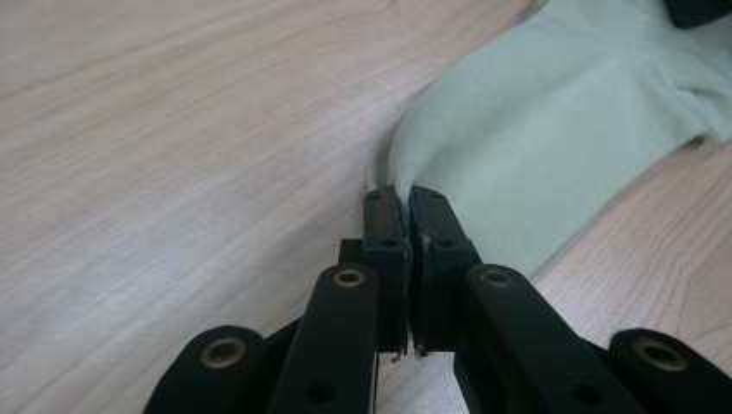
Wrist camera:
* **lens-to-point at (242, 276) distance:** 0.126 m
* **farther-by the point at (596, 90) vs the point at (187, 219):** 0.029 m
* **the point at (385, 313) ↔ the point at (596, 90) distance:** 0.144 m
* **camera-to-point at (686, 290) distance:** 0.139 m
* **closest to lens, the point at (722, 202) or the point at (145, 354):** the point at (145, 354)
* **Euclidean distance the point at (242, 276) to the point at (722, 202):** 0.193 m
